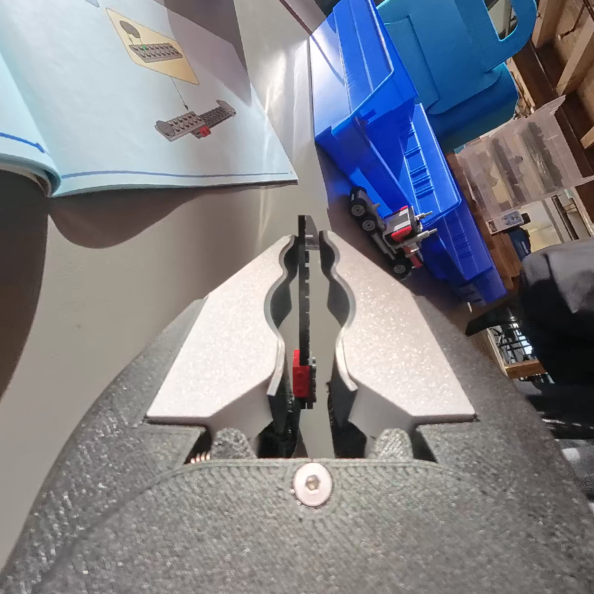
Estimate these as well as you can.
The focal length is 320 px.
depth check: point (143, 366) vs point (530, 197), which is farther point (530, 197)
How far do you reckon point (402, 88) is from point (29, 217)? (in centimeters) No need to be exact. 61
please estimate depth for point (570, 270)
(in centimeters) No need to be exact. 32
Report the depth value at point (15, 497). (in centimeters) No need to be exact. 9
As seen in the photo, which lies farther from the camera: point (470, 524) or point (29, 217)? point (29, 217)
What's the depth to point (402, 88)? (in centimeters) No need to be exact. 53
